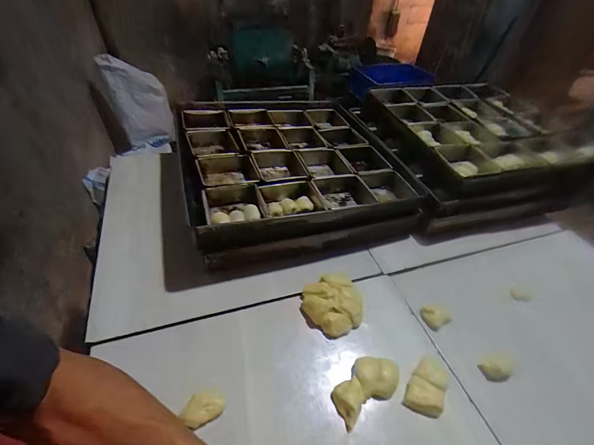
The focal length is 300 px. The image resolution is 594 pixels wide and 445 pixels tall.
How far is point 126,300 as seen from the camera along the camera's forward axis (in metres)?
0.59

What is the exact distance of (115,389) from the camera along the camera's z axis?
0.963 feet

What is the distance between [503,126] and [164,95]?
160.7 cm

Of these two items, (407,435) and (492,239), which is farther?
(492,239)

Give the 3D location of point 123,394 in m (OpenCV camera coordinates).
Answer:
(-0.168, 0.167, 0.291)

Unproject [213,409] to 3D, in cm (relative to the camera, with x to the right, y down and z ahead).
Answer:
(-10.4, 23.5, 37.7)

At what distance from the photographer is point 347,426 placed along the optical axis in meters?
0.38

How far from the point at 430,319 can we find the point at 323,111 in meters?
0.64

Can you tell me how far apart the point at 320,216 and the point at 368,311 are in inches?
6.97

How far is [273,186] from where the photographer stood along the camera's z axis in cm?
58.1

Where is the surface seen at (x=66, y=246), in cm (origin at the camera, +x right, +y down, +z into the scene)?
(-74.2, 7.7, 96.6)

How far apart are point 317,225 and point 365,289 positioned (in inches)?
5.56

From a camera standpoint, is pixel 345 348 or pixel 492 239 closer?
pixel 345 348

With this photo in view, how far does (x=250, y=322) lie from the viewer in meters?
0.47

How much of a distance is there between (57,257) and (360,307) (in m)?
0.96

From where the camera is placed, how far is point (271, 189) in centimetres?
58.0

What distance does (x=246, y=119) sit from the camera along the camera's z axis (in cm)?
80.7

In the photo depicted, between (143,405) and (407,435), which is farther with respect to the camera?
(407,435)

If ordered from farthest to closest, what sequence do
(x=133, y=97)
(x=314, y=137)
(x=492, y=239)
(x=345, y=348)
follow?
1. (x=133, y=97)
2. (x=314, y=137)
3. (x=492, y=239)
4. (x=345, y=348)

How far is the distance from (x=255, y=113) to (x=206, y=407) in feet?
2.36

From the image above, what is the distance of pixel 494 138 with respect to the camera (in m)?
0.75

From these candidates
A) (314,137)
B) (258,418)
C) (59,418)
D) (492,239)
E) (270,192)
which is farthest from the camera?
(314,137)

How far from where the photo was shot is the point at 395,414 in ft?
1.33
